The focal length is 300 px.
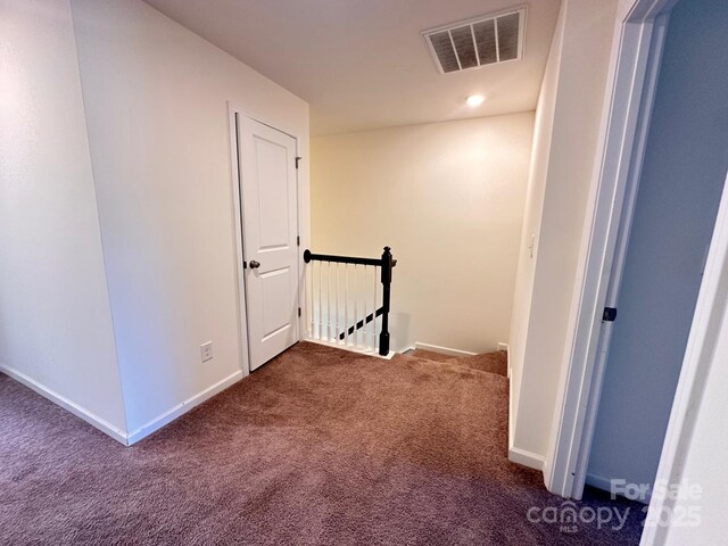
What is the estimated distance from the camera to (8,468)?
148cm

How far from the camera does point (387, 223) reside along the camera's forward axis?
377cm

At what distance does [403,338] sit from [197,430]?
264cm

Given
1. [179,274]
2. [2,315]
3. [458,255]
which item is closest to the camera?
[179,274]

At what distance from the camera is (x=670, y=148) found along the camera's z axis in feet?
3.77

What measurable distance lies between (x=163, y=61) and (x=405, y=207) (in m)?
2.59

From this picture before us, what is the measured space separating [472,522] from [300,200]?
101 inches

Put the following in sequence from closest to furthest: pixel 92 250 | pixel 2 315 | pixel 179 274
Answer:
1. pixel 92 250
2. pixel 179 274
3. pixel 2 315

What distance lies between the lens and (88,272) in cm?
155

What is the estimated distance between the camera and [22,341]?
6.81ft

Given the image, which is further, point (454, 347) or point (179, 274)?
point (454, 347)

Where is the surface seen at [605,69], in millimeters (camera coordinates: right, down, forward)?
(947, -795, 1176)

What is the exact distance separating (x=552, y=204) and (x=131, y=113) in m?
2.08

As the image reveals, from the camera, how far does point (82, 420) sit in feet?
5.96

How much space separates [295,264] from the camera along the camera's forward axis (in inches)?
112

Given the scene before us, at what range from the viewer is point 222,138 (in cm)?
200

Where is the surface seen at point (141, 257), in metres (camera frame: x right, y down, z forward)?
(-1.19, -0.08, 1.61)

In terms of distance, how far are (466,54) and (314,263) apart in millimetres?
2193

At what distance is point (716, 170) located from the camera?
1104mm

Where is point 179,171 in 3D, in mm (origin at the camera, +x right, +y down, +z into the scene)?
(-1078, -594, 1750)

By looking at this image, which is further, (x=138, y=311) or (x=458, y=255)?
(x=458, y=255)

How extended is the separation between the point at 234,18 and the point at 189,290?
5.13ft

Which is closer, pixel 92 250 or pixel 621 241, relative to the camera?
pixel 621 241
